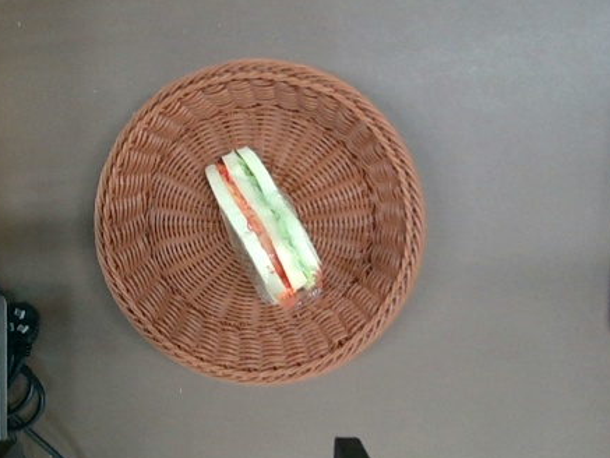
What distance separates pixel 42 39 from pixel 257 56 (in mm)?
206

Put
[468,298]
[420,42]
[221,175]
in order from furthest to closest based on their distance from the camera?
[468,298], [420,42], [221,175]

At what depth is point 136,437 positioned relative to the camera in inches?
22.46

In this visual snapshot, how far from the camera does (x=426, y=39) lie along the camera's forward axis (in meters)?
0.507

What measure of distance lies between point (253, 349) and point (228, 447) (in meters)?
0.133

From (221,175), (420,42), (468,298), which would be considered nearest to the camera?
(221,175)

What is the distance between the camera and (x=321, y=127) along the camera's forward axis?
1.667 ft

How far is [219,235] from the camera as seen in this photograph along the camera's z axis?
0.518 m

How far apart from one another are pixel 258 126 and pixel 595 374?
41.9cm

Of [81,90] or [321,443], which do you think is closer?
[81,90]

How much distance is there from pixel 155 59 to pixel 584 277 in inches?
18.28

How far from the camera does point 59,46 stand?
494 mm

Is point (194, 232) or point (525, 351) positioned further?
point (525, 351)

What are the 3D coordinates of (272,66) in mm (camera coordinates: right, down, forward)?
(-28, -138, 457)

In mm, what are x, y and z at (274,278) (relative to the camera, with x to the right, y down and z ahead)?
(-26, 40, 443)

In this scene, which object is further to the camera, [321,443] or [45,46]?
[321,443]

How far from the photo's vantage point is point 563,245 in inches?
21.54

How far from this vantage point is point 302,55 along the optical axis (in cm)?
50.5

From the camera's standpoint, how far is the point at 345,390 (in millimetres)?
568

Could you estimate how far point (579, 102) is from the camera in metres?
0.523

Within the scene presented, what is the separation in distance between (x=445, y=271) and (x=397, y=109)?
0.165 m

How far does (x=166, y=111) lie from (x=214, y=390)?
0.291 meters

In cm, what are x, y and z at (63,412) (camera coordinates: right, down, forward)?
(-26.2, 19.9, 56.3)
